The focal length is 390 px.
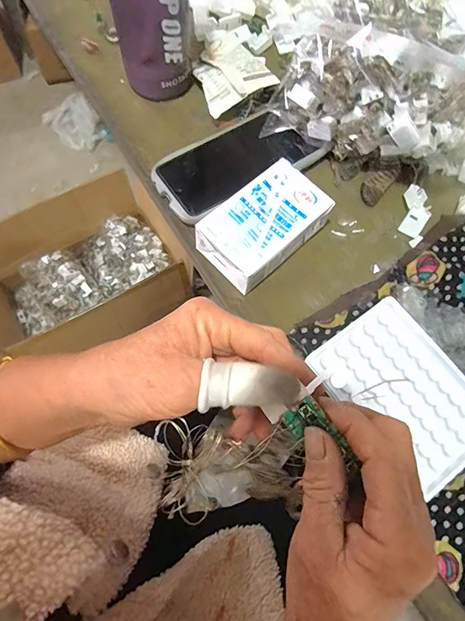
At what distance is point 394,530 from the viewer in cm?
17.4

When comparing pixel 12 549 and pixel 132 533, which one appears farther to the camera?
pixel 132 533

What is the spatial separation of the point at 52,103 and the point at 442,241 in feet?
4.565

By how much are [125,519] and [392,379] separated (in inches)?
10.17

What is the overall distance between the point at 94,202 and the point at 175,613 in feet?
2.672

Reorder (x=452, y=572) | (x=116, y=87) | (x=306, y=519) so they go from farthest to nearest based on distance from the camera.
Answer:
(x=116, y=87) > (x=452, y=572) > (x=306, y=519)

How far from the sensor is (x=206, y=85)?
408 millimetres

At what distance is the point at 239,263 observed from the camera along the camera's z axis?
0.321 meters

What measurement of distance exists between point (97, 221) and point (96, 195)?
7.5 centimetres

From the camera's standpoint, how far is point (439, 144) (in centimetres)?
35.1

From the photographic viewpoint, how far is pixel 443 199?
0.393 meters

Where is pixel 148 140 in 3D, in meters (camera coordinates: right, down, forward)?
(-0.089, -0.180, 0.413)

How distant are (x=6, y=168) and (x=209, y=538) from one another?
1304 mm

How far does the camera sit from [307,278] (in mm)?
356

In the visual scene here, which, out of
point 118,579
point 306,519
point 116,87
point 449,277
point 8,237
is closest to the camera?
point 306,519

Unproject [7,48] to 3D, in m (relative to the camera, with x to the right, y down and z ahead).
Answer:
(-0.749, -0.871, 1.301)

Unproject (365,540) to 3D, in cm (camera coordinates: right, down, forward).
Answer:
(6.2, 10.6, 18.1)

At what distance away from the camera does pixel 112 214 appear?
0.961 meters

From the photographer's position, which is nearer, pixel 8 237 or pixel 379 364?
pixel 379 364

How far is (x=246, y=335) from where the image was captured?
8.90 inches

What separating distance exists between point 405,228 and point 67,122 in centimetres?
124.3

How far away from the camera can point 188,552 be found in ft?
1.142

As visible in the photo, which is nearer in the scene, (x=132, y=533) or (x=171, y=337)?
(x=171, y=337)
